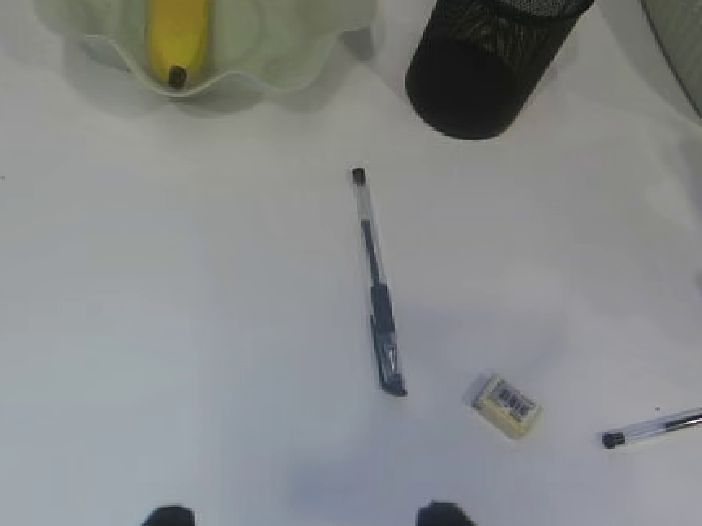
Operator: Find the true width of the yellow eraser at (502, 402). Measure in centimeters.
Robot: Approximately 3.2 centimeters.
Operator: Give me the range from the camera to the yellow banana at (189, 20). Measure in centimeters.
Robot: The yellow banana at (189, 20) sits about 45.1 centimeters away.
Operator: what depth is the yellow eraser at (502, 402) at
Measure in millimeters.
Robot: I'd estimate 437 millimeters.
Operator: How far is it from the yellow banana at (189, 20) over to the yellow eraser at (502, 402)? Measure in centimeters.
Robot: Around 27.7 centimeters, point to point.
